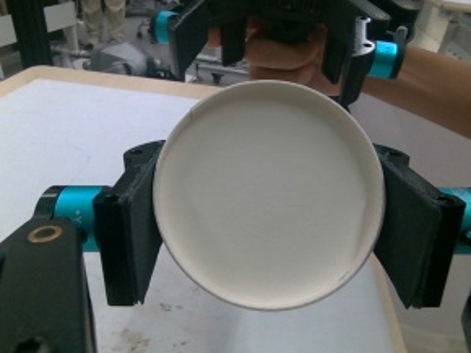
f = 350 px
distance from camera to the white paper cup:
0.084 m
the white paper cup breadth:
0.053 m
